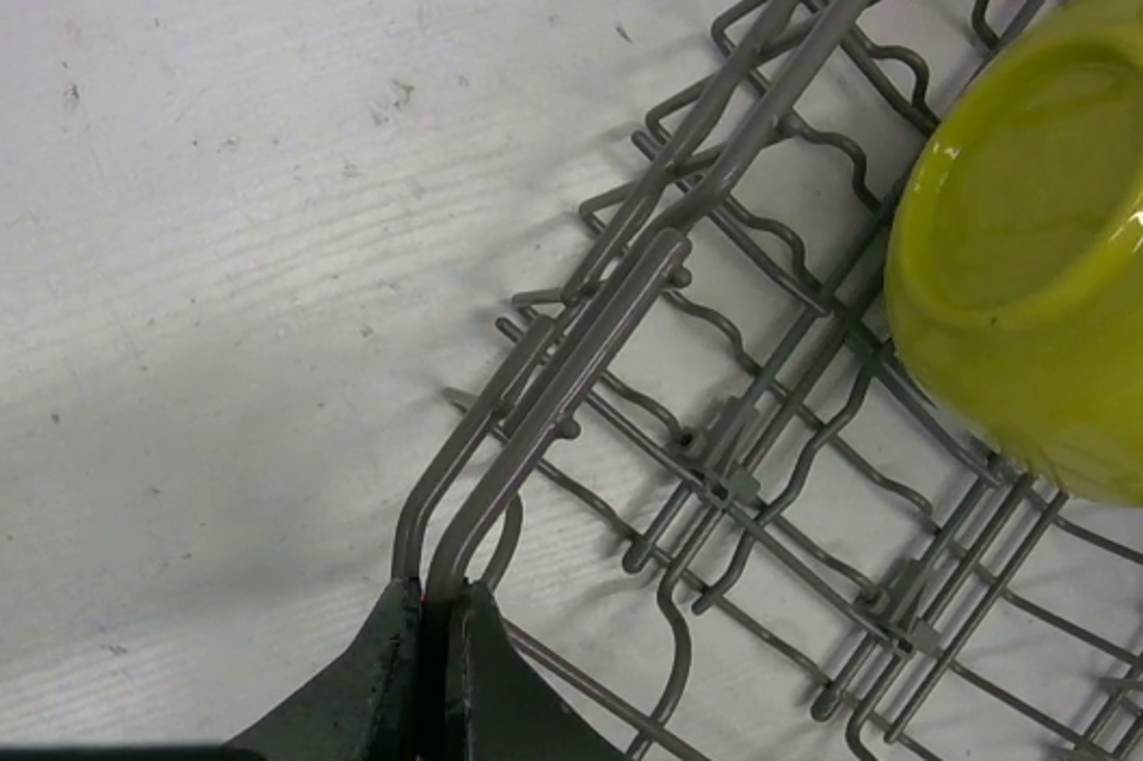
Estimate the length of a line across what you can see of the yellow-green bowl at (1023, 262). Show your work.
True size: about 8.6 cm
Edge pixels: (1023, 37), (1023, 463)
Size in pixels = 463 - 37 = 426 px
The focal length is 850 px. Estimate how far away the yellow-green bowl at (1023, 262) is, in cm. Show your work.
Depth = focal length * true size / size in pixels = 850 * 8.6 / 426 = 17.2 cm
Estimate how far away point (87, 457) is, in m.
0.200
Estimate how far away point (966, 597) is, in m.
0.269
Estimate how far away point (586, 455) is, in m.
0.230
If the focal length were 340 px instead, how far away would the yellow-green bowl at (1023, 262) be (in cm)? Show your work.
Depth = focal length * true size / size in pixels = 340 * 8.6 / 426 = 6.9 cm
